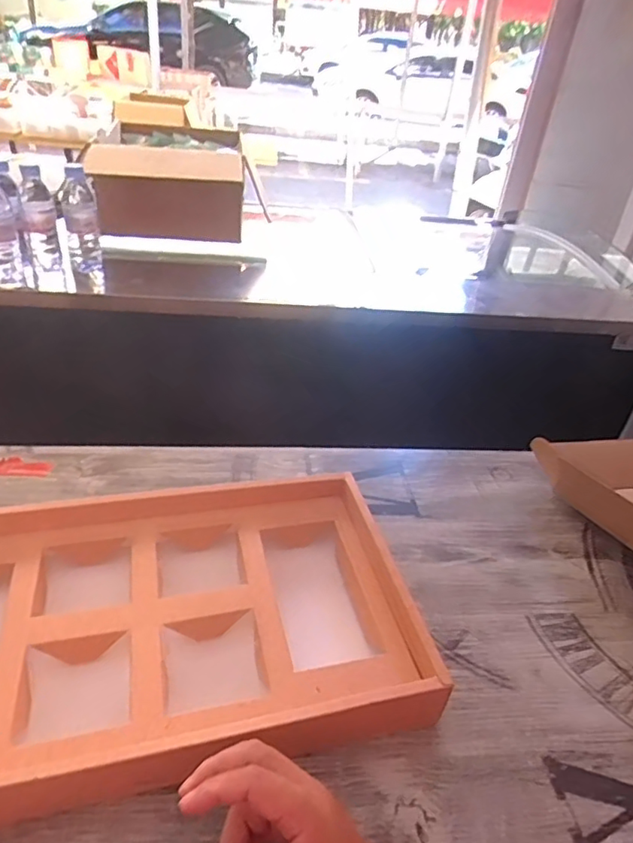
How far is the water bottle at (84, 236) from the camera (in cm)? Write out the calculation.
Opposite edges: (69, 163), (95, 294)
Actual size ≈ 24.0 cm
Size in pixels = √((95 − 69)² + (294 − 163)²) = 134 px
Focal length ≈ 560 px
Distance from the camera = focal length × actual size / size in pixels = 560 × 24.0 / 134 = 100.3 cm
